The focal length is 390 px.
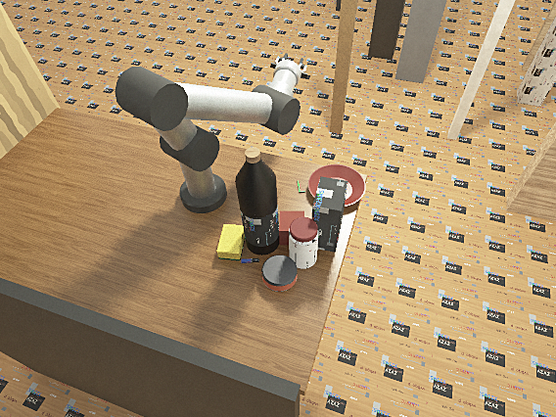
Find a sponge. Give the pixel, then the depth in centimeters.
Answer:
[231, 242], 97.1 centimeters

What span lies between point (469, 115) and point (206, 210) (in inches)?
85.82

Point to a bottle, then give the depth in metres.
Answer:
(258, 204), 0.829 metres

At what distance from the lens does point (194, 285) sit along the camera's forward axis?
94.0 centimetres

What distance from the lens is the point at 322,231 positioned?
92.9 centimetres

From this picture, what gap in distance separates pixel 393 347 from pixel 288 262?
38.09 inches

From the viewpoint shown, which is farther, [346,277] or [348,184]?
[346,277]

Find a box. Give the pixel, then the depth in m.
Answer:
(329, 211), 0.866 m

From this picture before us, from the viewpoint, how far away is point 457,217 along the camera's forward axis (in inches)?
81.07

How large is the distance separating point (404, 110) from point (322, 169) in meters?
1.748

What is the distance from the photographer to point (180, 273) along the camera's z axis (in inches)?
37.87

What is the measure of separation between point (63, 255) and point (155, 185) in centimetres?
30.8

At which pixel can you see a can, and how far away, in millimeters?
[279,273], 912 millimeters

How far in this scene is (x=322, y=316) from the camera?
87.9 cm

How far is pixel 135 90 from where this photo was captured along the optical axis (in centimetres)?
76.0

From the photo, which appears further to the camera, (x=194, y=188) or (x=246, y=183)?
(x=194, y=188)

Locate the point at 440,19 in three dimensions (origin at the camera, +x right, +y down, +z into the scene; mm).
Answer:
(1011, -1182, 2461)

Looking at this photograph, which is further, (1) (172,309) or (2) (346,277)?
(2) (346,277)

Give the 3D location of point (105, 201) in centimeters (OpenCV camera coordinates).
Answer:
(-49.6, -2.1, 112.0)

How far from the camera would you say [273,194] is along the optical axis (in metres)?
0.836

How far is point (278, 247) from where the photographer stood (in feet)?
3.283
